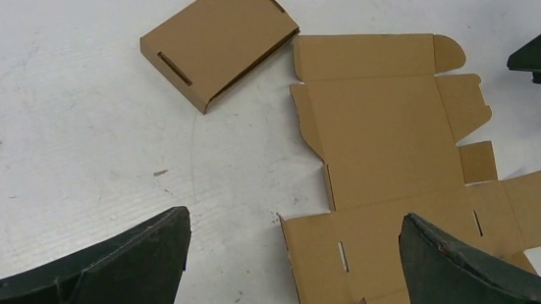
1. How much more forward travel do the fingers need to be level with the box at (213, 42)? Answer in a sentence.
The approach depth from the fingertips to the box at (213, 42) is about 238 millimeters.
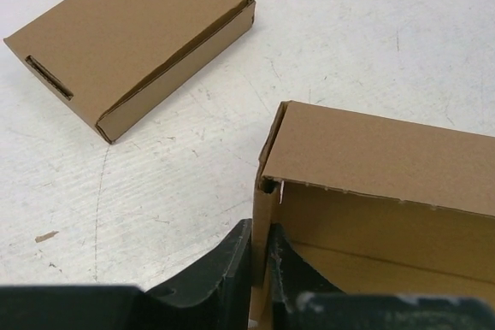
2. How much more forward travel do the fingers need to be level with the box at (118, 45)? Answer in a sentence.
The approach depth from the fingertips to the box at (118, 45) is about 110 millimeters.
